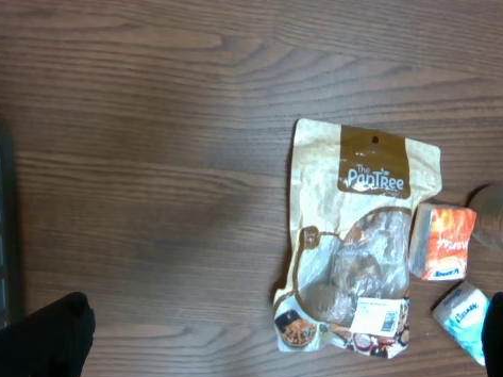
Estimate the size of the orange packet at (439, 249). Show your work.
True size ≈ 7.5 cm
Opposite edges: (434, 280), (447, 206)
Size in the image = sqrt((447 - 434)^2 + (280 - 206)^2) = 75 px
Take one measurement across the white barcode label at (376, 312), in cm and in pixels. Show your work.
True size ≈ 3.6 cm
Opposite edges: (373, 334), (378, 299)
Size in the image = sqrt((378 - 373)^2 + (334 - 299)^2) = 35 px
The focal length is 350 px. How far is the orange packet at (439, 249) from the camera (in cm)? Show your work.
Depth = focal length * true size / size in the image = 350 * 7.5 / 75 = 35.0 cm
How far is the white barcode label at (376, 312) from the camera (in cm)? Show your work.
Depth = focal length * true size / size in the image = 350 * 3.6 / 35 = 36.0 cm
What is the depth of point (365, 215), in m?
0.329
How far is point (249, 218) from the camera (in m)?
0.341
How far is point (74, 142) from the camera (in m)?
0.313
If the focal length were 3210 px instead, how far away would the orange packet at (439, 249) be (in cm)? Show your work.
Depth = focal length * true size / size in the image = 3210 * 7.5 / 75 = 321.0 cm
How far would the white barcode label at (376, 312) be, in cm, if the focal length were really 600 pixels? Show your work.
Depth = focal length * true size / size in the image = 600 * 3.6 / 35 = 61.7 cm
